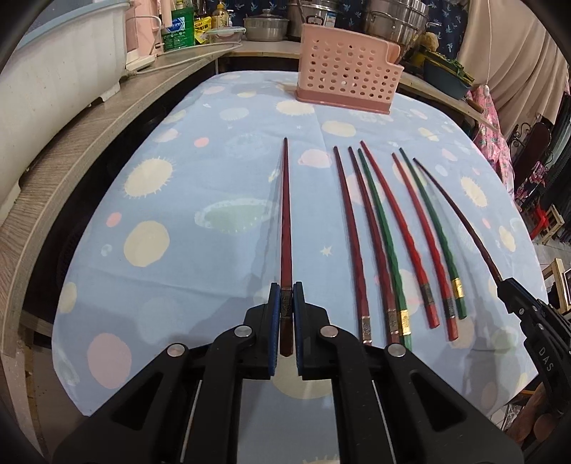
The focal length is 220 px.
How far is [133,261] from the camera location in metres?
0.154

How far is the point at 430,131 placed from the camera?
338 millimetres

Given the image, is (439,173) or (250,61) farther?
(250,61)

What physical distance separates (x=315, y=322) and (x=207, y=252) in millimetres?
114

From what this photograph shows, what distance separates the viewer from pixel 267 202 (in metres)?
0.199

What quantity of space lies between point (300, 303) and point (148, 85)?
37.7 centimetres

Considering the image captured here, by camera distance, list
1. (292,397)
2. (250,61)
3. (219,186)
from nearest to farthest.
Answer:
(292,397), (219,186), (250,61)

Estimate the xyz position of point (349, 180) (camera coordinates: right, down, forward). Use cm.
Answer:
(6.8, -5.5, 22.6)

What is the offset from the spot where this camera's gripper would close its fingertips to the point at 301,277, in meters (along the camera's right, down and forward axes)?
(0.012, 0.000, 0.032)

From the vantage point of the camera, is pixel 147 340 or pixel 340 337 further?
pixel 147 340

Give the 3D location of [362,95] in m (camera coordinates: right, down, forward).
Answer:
(0.136, -0.242, 0.321)

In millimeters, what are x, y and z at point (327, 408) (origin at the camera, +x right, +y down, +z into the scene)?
(27, 117, 109)

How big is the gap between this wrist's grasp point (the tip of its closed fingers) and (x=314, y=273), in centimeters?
4.0

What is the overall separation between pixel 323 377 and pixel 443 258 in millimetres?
189

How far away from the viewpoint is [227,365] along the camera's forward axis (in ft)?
0.181

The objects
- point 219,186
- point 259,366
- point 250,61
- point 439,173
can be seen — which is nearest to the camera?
point 259,366

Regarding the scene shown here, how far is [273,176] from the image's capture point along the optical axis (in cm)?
21.9

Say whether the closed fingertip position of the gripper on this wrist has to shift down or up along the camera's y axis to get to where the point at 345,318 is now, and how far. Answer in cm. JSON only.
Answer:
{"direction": "down", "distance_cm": 2.8}

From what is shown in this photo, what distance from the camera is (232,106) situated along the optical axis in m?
0.309

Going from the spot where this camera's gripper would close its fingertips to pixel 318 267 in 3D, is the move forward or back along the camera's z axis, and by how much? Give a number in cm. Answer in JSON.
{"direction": "forward", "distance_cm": 3.7}

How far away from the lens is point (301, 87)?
319 mm

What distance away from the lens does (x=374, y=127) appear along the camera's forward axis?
30.4 cm

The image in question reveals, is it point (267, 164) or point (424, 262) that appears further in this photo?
point (267, 164)

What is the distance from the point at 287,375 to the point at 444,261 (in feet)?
0.591

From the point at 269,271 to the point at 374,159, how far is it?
0.195 m

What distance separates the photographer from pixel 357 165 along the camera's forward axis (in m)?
0.239

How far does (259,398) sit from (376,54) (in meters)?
0.453
